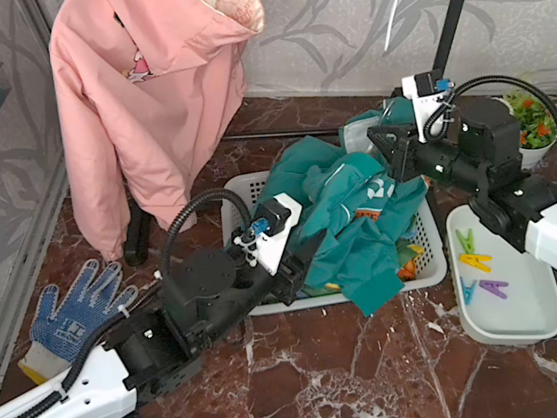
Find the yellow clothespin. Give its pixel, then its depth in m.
(468, 258), 0.951 m
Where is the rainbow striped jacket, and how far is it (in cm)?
(407, 252), 88.0 cm
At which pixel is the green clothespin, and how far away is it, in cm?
(468, 248), 96.7 cm
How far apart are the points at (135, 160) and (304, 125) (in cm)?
51.9
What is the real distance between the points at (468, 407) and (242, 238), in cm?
50.6
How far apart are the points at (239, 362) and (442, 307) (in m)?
0.357
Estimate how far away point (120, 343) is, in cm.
54.0
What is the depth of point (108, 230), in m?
0.756
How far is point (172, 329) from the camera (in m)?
0.568
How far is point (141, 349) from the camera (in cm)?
54.1
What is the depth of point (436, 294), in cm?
92.8
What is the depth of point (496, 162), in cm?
60.6
